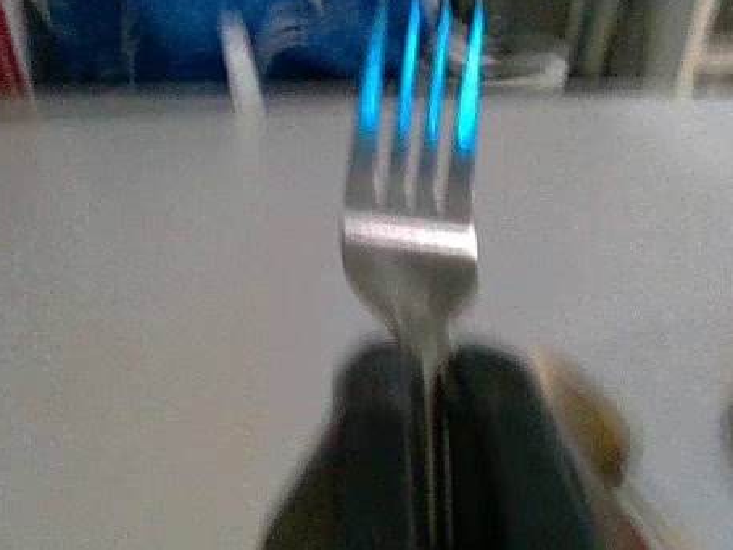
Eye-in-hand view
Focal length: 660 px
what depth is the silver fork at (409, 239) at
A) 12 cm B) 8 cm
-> A
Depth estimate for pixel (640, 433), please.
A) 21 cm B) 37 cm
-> A
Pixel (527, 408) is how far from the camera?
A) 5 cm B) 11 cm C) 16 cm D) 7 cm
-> D
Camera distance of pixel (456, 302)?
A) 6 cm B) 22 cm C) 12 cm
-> C
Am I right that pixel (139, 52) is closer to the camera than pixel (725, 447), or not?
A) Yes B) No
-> B
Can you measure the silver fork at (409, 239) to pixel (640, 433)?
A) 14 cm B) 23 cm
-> A
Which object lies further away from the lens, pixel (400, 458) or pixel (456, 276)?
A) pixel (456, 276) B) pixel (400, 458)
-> A
